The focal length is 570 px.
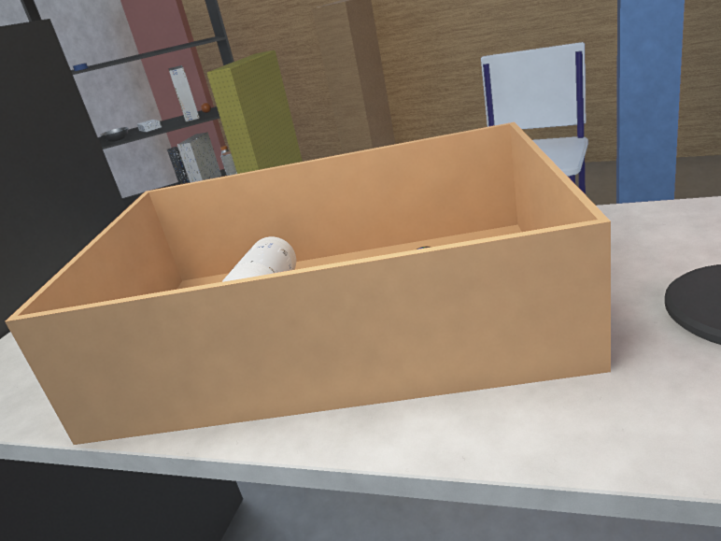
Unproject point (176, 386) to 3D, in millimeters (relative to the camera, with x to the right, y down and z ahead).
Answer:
(-198, 125, 613)

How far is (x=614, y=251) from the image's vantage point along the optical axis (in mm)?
806

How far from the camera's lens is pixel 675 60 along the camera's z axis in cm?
215.4

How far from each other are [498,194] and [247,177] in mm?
402

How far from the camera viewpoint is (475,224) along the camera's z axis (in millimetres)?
940

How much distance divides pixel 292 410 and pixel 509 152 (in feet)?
1.715

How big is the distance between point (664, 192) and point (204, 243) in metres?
2.115

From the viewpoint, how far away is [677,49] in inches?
84.10

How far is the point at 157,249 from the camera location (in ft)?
3.035

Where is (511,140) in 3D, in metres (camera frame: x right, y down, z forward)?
(0.231, -0.199, 0.874)

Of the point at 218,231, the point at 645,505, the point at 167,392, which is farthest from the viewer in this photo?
the point at 218,231

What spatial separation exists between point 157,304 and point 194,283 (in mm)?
423

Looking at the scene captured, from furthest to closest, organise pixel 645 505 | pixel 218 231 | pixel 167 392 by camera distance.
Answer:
pixel 218 231 → pixel 167 392 → pixel 645 505

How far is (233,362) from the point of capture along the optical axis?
1.956ft

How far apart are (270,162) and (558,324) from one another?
192.5cm

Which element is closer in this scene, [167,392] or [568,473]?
[568,473]

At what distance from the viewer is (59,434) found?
67.9cm

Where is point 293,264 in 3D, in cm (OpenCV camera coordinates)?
(-10.4, -0.9, 88.2)

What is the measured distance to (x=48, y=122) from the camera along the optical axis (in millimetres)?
1056

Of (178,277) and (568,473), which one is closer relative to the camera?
(568,473)

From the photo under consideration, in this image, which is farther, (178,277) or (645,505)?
(178,277)

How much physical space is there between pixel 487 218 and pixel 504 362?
1.295ft

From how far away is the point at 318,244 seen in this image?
96.3 centimetres
